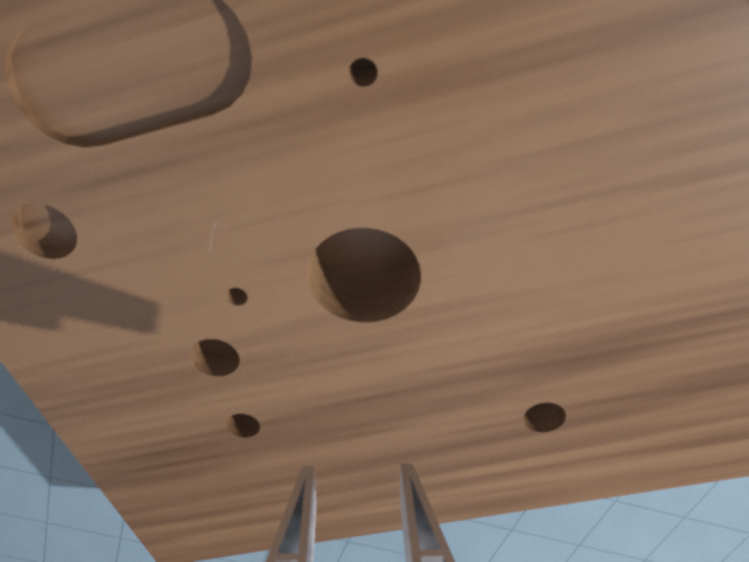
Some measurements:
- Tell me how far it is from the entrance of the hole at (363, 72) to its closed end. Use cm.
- 1 centimeter
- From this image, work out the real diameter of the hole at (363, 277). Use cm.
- 3 centimeters
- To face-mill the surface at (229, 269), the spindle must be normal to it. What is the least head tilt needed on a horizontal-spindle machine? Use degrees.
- 90°
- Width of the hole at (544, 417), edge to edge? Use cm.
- 1 centimeter
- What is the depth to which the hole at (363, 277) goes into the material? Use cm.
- 2 centimeters
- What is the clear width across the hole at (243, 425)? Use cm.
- 1 centimeter
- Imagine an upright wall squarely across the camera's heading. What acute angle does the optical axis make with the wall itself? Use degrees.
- 35°
